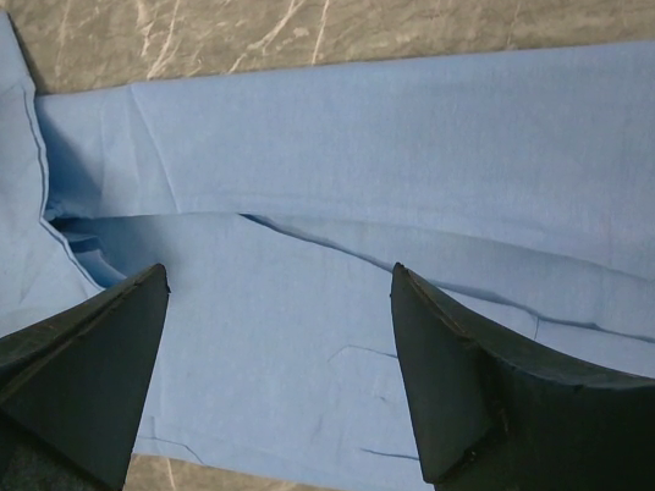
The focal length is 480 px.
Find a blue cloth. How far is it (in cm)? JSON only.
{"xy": [510, 175], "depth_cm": 24.8}
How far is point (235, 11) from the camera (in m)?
0.29
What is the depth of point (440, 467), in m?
0.10
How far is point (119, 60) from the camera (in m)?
0.32
